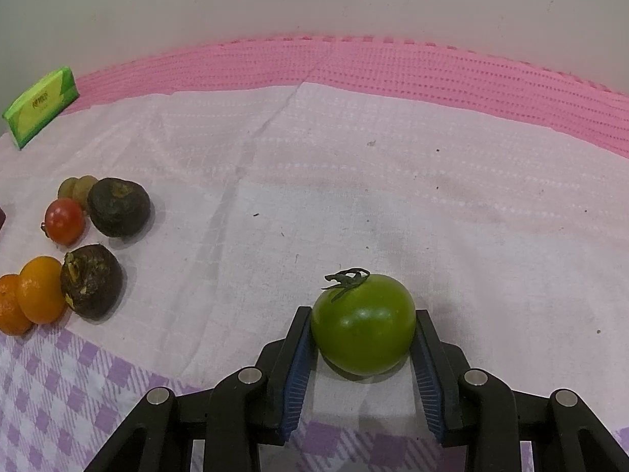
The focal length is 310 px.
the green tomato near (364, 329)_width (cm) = 4
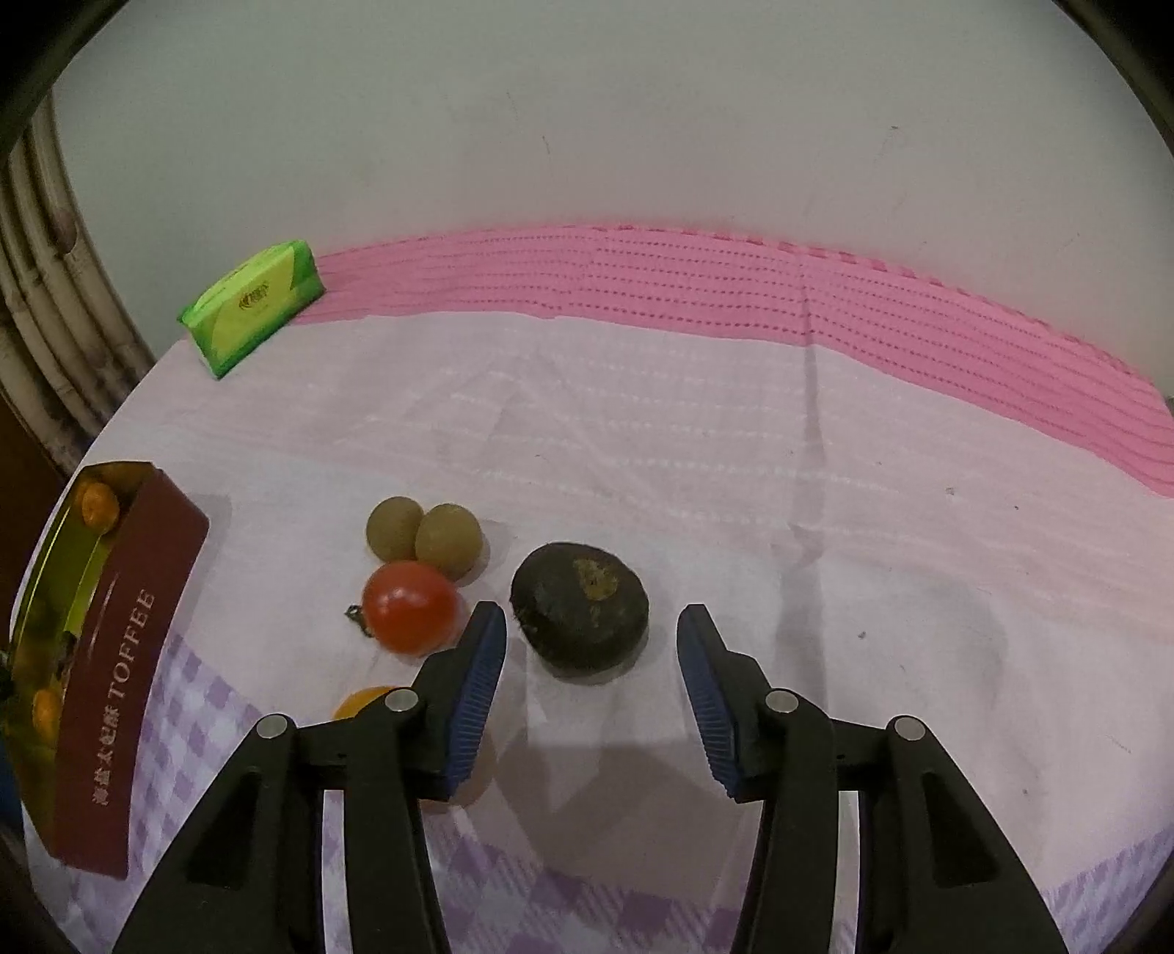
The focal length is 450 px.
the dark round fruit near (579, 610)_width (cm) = 4
